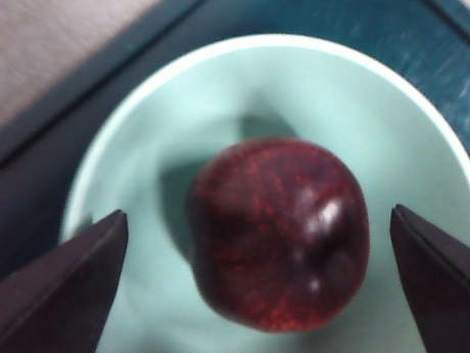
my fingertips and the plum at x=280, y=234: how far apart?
0.006 metres
